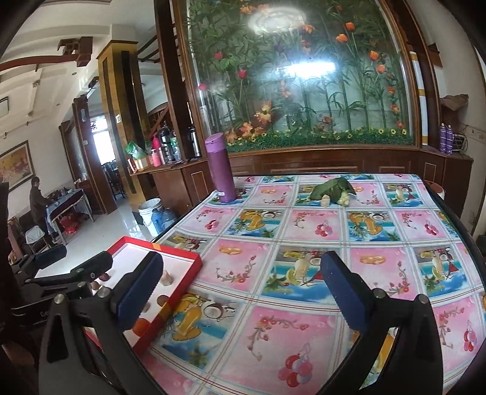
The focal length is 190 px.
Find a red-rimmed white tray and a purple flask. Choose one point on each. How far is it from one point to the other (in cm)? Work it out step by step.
Red-rimmed white tray: pixel (183, 265), depth ≈ 35.9 cm
Purple flask: pixel (220, 167), depth ≈ 57.8 cm
Difference in the image plane ≈ 24.3 cm
Depth difference = 57.8 - 35.9 = 21.9 cm
Distance = √(difference in the image plane² + depth difference²) = √(24.3² + 21.9²) = 32.7 cm
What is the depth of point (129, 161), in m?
1.823
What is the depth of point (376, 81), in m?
0.884
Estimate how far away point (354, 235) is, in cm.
33.8
